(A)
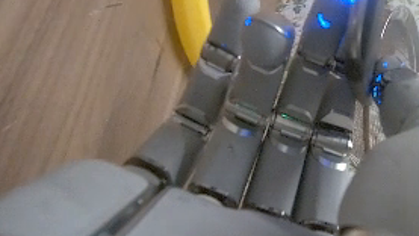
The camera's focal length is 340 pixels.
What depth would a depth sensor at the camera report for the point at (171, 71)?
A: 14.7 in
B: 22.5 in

A

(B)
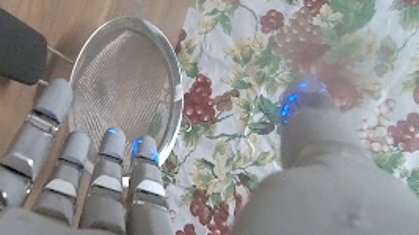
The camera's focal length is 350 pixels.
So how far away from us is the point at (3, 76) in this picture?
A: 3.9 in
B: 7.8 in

B

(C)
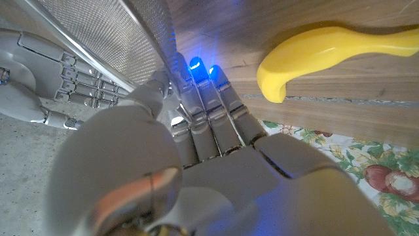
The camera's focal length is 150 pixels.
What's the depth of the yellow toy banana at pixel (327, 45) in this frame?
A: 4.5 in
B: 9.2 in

A

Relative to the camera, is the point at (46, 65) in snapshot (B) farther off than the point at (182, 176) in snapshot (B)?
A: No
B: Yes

A

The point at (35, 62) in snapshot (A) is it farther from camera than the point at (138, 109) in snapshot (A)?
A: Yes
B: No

B

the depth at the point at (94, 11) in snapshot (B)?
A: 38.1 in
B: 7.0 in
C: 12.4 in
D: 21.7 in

C

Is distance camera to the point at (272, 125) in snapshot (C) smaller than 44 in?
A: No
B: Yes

B

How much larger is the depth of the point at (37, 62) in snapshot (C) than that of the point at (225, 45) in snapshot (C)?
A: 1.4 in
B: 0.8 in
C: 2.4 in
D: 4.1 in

A

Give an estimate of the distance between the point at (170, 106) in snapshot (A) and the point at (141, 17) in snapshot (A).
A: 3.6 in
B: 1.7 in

A

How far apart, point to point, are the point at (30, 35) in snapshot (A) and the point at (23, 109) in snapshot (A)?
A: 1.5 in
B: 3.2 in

A

